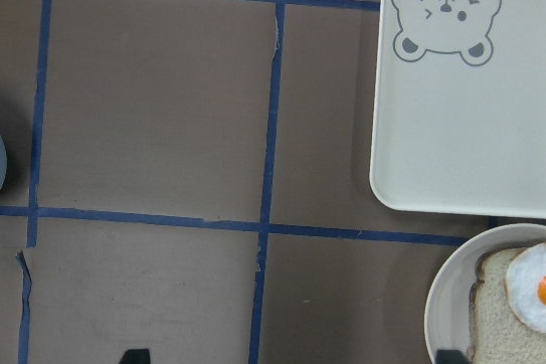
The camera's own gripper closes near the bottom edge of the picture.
Which direction and how far sideways to align the fingertips with the plate at column 447, row 300? (Unit: centimetres) Roughly is fine.
19 centimeters right
Where is the bread at column 508, row 350 left-right relative to the gripper fingers, and how far? (Unit: centimetres) Roughly is fine.
25 centimeters right
